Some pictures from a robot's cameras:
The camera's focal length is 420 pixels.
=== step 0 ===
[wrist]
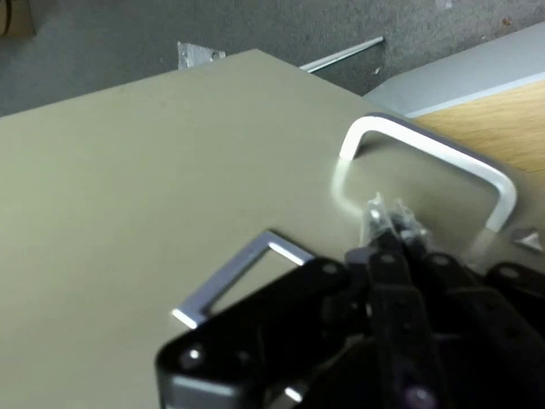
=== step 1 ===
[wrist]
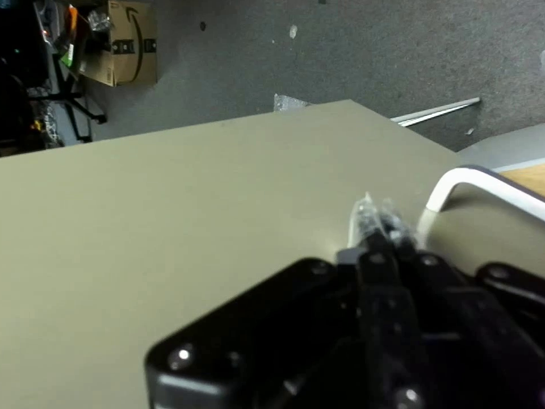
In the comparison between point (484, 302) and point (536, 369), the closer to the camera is point (536, 369).
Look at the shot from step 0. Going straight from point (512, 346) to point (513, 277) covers 38 millimetres.
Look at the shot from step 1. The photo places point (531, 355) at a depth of 77 millimetres.
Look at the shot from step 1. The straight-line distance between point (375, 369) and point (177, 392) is 38 millimetres.
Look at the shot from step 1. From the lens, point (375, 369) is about 75 millimetres away.
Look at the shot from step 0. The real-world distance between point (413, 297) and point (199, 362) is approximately 51 millimetres.
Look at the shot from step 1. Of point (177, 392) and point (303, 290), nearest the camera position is point (177, 392).
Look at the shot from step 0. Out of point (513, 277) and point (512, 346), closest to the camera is point (512, 346).
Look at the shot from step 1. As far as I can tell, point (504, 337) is 84 millimetres from the camera.
